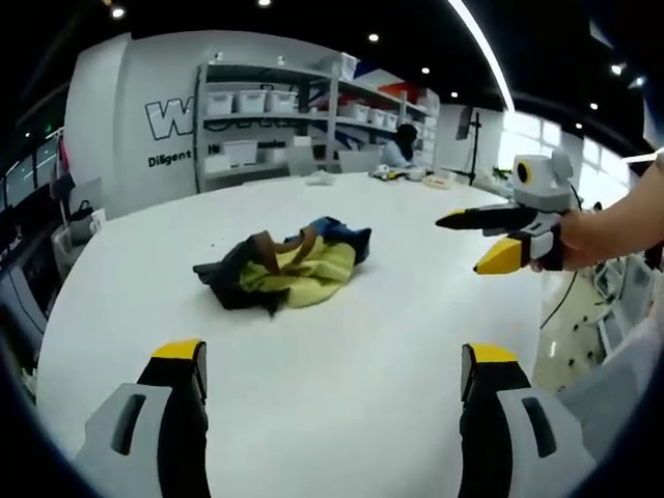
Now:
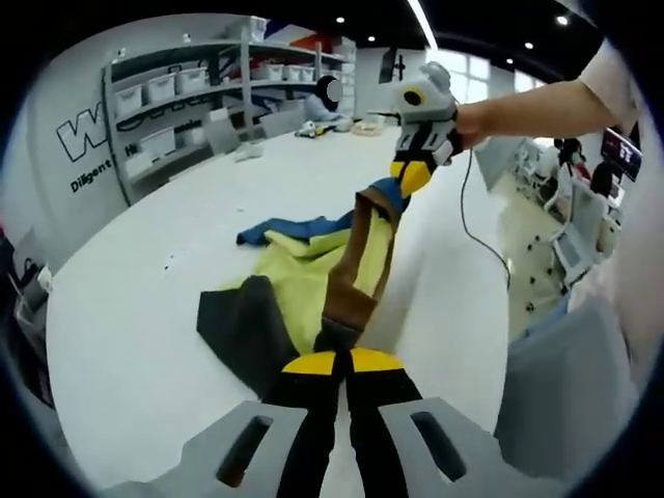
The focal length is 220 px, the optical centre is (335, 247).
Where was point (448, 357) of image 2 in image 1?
[452, 400]
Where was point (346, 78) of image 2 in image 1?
[427, 132]
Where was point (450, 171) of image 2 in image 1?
hidden
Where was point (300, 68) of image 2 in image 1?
[385, 114]
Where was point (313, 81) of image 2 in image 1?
[395, 129]
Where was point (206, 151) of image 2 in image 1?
[284, 172]
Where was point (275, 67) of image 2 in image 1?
[362, 108]
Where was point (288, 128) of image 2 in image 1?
[364, 167]
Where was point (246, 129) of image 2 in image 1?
[325, 161]
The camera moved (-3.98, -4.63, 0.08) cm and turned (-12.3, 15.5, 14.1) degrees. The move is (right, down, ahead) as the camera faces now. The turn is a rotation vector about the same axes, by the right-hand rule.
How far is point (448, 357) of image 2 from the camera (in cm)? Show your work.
In image 1: (452, 400)
Lens distortion: too large to triangulate
Estimated depth ≈ 22.6 cm
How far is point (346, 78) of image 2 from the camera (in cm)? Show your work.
In image 1: (427, 132)
Lens distortion: too large to triangulate
Estimated depth ≈ 373.6 cm
